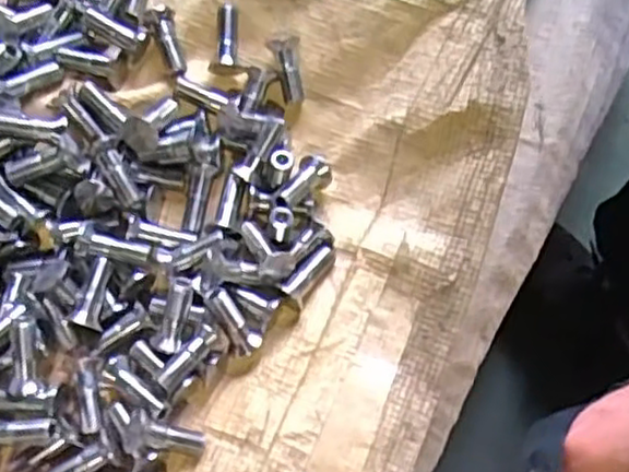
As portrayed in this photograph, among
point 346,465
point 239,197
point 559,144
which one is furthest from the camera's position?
point 559,144

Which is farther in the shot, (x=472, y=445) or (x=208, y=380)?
(x=472, y=445)

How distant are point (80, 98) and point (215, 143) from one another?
74 mm

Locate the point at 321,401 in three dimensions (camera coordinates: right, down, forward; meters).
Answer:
(0.003, 0.079, 0.374)

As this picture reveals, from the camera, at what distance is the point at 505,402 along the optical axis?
0.67 meters

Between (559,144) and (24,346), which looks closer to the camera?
(24,346)

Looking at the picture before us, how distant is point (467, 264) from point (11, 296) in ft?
0.74

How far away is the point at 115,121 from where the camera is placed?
41.1 centimetres

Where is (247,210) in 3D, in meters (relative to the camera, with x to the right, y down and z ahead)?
(-0.035, -0.013, 0.414)

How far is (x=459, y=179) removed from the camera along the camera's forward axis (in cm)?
39.4

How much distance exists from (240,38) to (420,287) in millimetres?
173

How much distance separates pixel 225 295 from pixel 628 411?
186 millimetres

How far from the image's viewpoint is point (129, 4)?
443 millimetres

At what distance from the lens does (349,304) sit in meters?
0.40

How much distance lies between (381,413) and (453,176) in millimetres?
123

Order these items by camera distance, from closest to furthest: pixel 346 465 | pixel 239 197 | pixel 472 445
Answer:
pixel 346 465, pixel 239 197, pixel 472 445

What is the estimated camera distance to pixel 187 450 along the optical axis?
365mm

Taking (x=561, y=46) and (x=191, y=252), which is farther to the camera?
(x=561, y=46)

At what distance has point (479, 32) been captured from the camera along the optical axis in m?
0.40

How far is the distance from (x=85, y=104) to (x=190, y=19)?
0.08m

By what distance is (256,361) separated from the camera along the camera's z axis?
388 mm

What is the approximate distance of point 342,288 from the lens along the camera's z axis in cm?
39.7

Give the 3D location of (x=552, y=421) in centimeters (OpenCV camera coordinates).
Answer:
(19.0, 14.8, 62.1)
